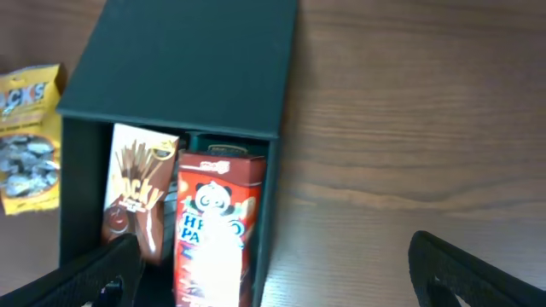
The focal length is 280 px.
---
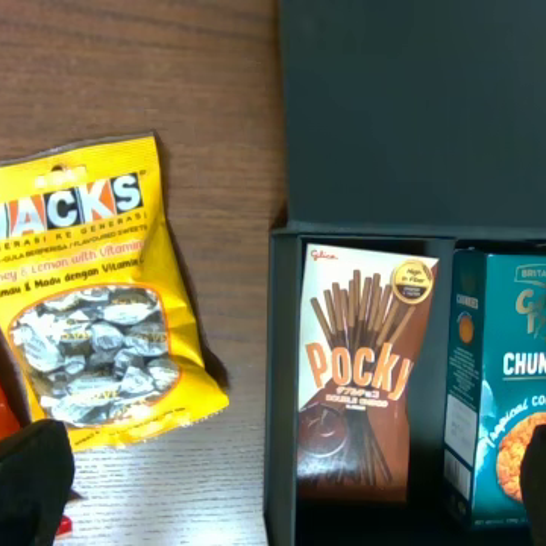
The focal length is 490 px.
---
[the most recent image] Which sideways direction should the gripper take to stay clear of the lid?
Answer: left
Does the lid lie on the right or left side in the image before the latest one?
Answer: left
